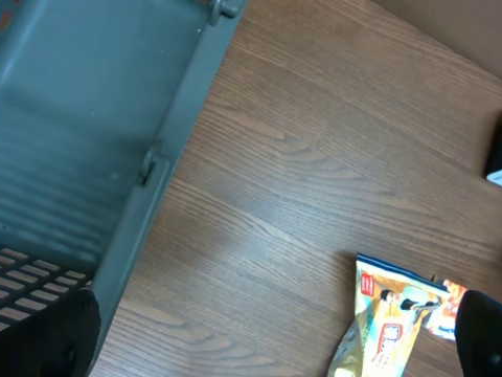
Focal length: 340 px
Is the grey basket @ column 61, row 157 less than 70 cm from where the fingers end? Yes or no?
yes

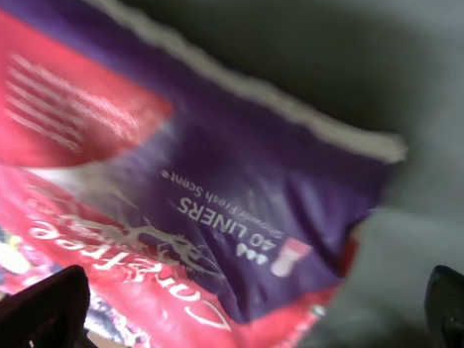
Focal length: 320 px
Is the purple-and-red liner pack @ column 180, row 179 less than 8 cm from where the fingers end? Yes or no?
yes

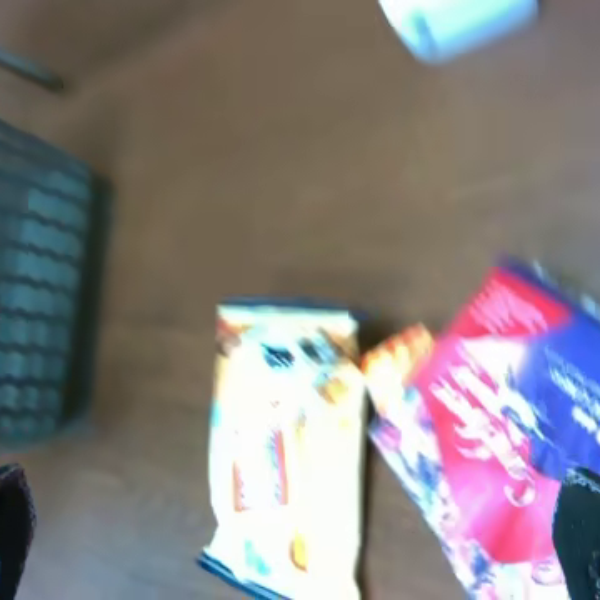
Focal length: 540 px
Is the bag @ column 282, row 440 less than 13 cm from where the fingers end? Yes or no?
no

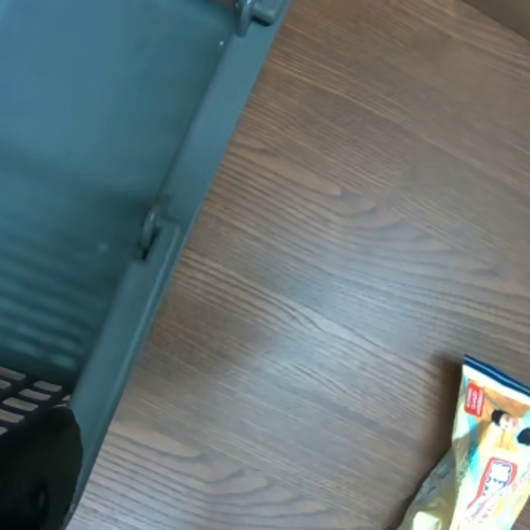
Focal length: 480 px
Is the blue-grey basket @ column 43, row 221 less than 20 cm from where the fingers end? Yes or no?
no

